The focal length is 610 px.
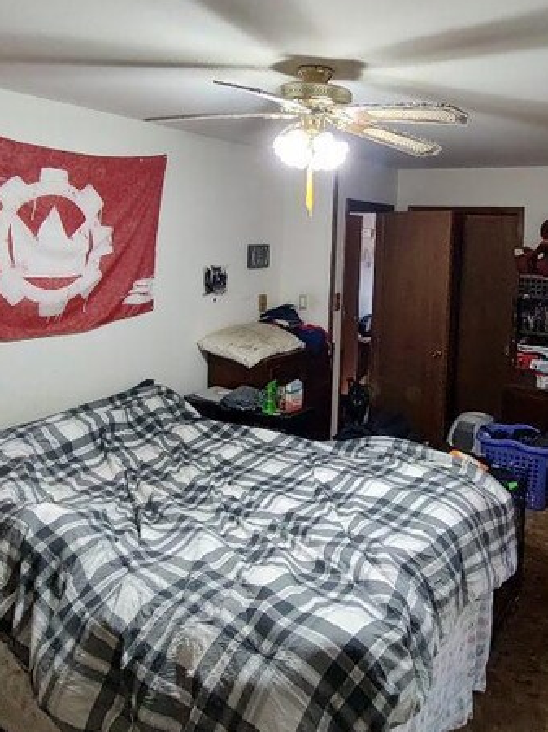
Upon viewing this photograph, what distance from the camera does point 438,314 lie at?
4.62m

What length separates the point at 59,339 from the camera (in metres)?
3.16

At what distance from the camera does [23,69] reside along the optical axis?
2.28m

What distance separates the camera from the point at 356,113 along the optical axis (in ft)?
6.44

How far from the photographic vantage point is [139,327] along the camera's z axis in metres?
3.54

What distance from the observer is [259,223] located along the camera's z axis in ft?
14.0

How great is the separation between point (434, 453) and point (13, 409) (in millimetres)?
1964

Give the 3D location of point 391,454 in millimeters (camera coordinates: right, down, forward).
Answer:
(542, 379, 2824)

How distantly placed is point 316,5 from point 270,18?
16 centimetres

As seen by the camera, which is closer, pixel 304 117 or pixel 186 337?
pixel 304 117

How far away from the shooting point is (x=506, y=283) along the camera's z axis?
4805 millimetres

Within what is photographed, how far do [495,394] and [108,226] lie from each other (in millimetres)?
3385

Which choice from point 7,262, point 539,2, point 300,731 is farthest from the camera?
point 7,262

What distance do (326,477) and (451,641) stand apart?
0.79 meters

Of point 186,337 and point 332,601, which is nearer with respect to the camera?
point 332,601

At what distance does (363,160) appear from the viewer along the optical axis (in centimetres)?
452

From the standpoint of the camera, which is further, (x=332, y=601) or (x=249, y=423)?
(x=249, y=423)

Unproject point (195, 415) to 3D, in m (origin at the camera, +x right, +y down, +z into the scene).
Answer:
(-0.40, 0.24, 3.44)

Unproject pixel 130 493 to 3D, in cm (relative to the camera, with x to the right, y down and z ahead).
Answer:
(-58, 50, 274)

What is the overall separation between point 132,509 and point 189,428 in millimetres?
774

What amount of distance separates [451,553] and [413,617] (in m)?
0.36

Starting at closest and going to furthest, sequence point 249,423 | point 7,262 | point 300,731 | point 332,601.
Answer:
point 300,731
point 332,601
point 7,262
point 249,423

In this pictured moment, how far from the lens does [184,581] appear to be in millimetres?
2054
